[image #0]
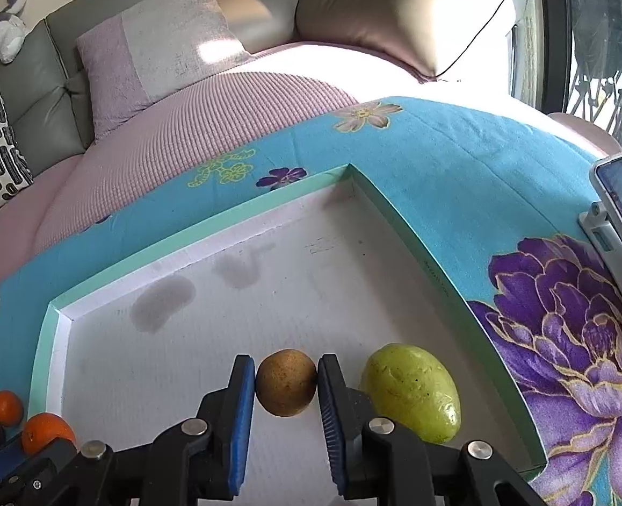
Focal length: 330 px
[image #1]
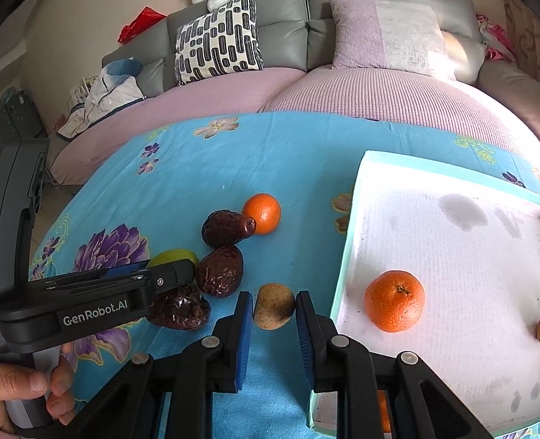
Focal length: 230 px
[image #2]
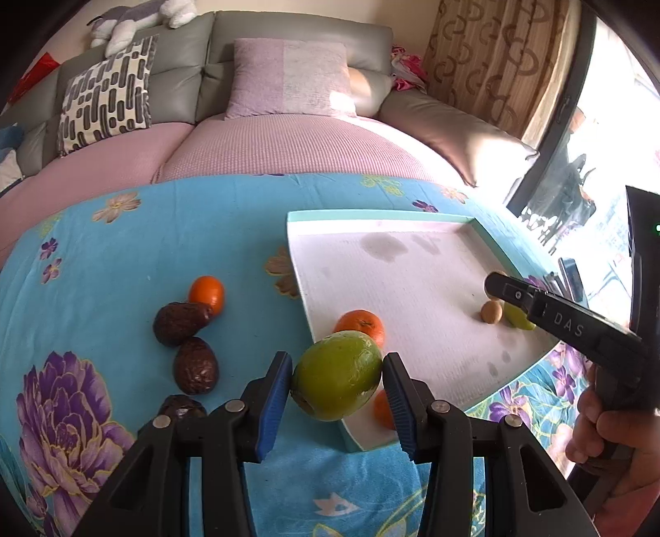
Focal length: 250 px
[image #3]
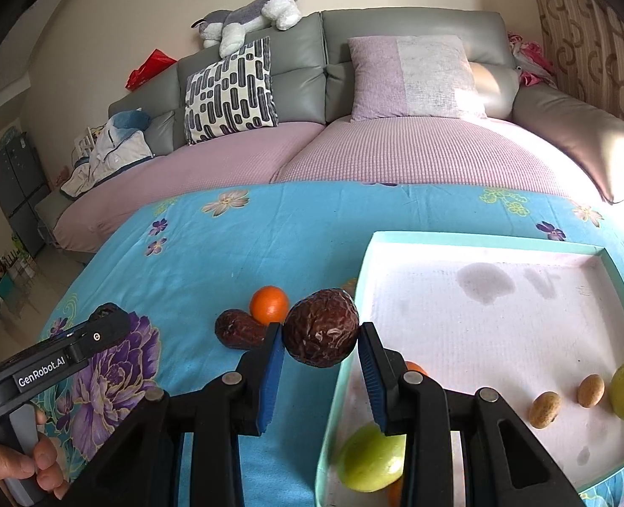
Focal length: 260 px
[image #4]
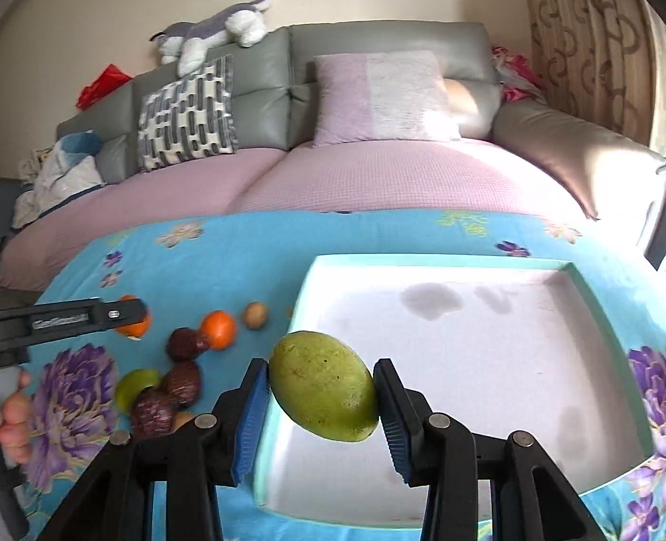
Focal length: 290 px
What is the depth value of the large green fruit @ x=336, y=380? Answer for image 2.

~10.2 centimeters

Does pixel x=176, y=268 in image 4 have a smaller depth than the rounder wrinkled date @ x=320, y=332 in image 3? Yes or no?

no

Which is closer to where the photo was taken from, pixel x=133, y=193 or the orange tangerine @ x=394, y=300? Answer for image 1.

the orange tangerine @ x=394, y=300

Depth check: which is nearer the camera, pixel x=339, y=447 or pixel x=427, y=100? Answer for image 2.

pixel x=339, y=447

